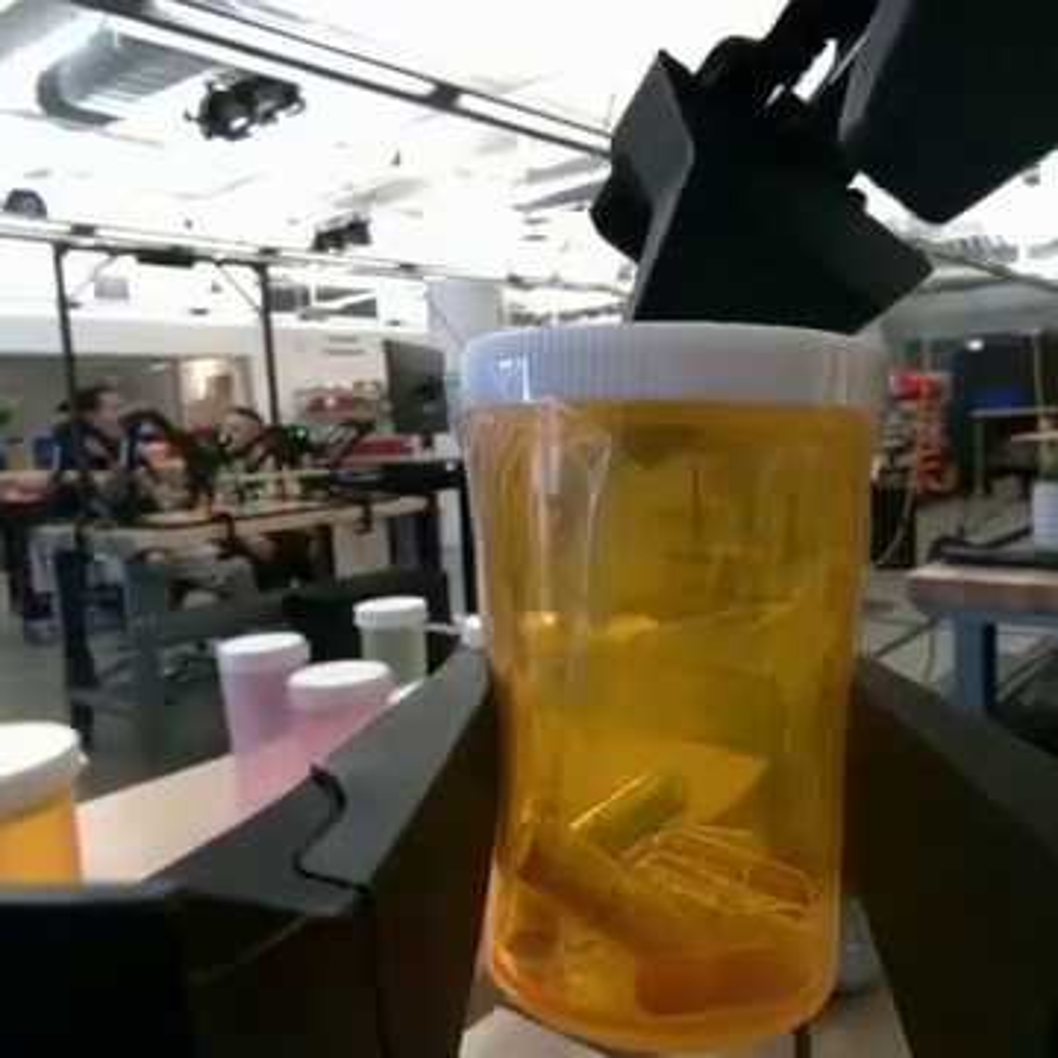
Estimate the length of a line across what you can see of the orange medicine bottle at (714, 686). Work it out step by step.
True size ≈ 3.6 cm
Edges: (495, 686), (850, 686)
Size in the image = 850 - 495 = 355 px
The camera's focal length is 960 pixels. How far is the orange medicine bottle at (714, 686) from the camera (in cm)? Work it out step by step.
Depth = focal length × true size / size in the image = 960 × 3.6 / 355 = 9.7 cm
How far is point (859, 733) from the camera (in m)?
0.093
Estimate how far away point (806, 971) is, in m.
0.094
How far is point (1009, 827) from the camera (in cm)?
6.8
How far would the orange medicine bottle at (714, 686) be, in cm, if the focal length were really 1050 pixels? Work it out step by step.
Depth = focal length × true size / size in the image = 1050 × 3.6 / 355 = 10.6 cm
